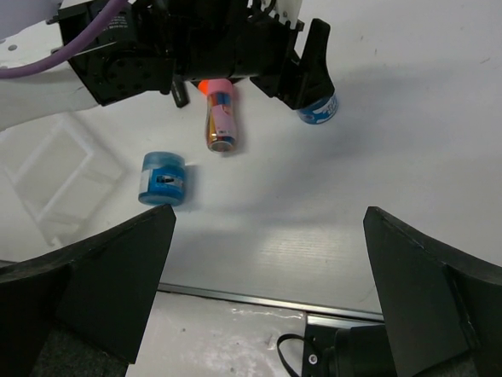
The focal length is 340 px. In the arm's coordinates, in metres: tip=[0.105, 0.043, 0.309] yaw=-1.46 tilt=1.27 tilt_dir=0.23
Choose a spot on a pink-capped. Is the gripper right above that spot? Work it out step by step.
Pink-capped: at (220, 86)
Going straight down, the gripper lands at: (363, 270)
Gap right in the picture ≈ -0.197 m
Gap up in the picture ≈ 0.290 m
Picture right, in the arm's axes = (cos(yaw), sin(yaw)) = (cos(-1.46), sin(-1.46)) = (0.111, -0.994)
Picture up, in the arm's axes = (-sin(yaw), cos(yaw)) = (0.994, 0.111)
Move = gap right · picture right + gap up · picture up = -0.197 · (0.111, -0.994) + 0.290 · (0.994, 0.111) = (0.266, 0.228) m
New position = tip + move = (0.105, 0.043) + (0.266, 0.228) = (0.371, 0.271) m
Length of the move = √(0.266² + 0.228²) = 0.350 m
Lined up (within 0.02 m)? 0.350 ≥ 0.02, so no
